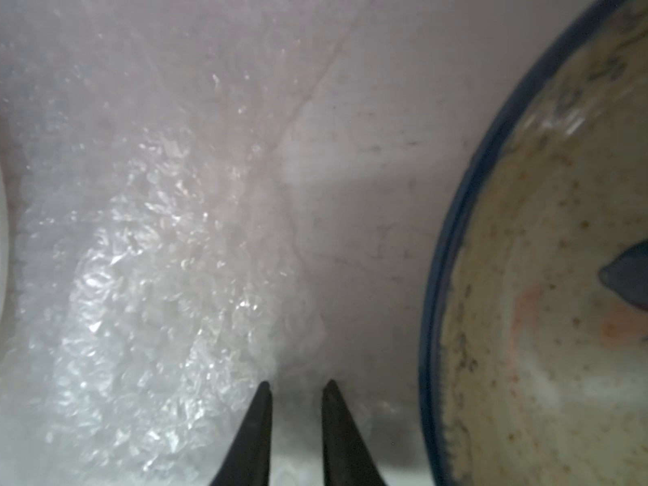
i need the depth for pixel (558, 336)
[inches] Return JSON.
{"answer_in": 3.7}

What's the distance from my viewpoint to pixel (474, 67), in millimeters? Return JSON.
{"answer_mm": 91}

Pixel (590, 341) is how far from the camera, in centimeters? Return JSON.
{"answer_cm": 9.3}

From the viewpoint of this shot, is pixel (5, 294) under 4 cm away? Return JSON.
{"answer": false}

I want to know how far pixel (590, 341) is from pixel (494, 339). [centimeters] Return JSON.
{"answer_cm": 2.7}

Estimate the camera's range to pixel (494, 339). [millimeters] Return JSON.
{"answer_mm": 95}

